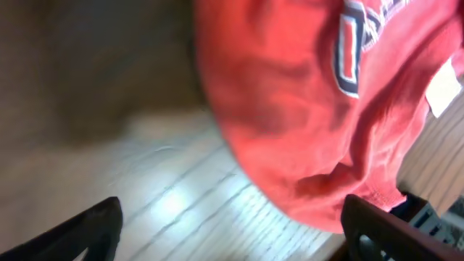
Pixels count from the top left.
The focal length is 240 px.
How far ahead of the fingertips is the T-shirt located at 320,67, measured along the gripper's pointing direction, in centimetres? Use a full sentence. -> The approach-axis offset between the TCP and the T-shirt located at 320,67 is 8 centimetres.
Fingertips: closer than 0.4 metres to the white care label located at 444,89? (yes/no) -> Yes
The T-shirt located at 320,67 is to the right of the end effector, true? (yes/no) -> Yes
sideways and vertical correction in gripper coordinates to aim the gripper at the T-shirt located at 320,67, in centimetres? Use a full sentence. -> The sideways and vertical offset from the gripper's axis to the T-shirt located at 320,67 is 6 centimetres to the right and 4 centimetres up.
